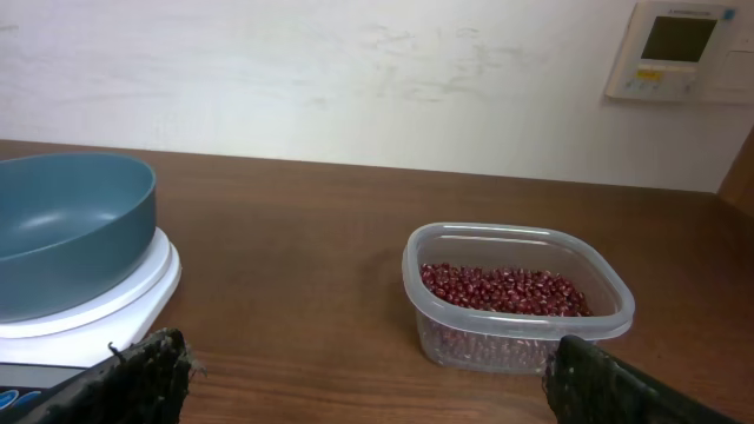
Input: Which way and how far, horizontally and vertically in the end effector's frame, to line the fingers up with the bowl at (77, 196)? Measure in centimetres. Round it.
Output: Left 28cm; down 6cm.
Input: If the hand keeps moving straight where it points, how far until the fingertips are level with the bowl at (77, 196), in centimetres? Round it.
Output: 25cm.
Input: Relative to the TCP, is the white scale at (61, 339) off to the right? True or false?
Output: False.
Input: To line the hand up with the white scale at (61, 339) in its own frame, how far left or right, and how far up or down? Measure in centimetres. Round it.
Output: Left 22cm; down 12cm.
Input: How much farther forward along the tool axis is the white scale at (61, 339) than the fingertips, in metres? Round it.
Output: 0.13m.
